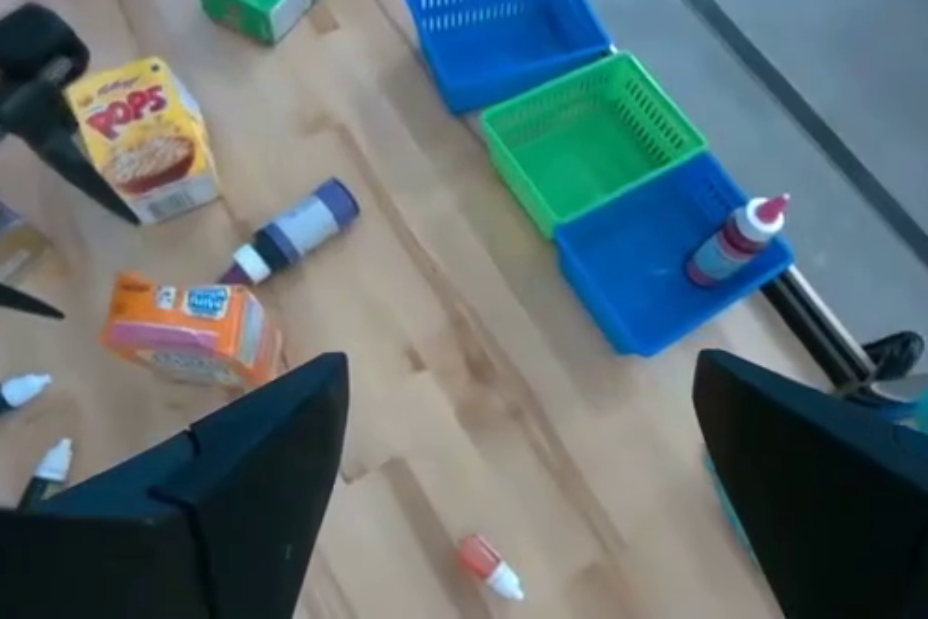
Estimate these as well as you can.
What's the grasp width for the red-capped bottle located at (753, 224)?
a. 3.1 cm
b. 6.6 cm
Answer: a. 3.1 cm
how far apart the orange box located at (198, 332) and the red-capped bottle located at (753, 224)
a. 19.3 cm
b. 10.6 cm
c. 63.8 cm
d. 35.1 cm
Answer: d. 35.1 cm
Which is the closer of the two, the red-capped bottle located at (753, 224) or the orange box located at (198, 332)?
a. the orange box
b. the red-capped bottle
Answer: a. the orange box
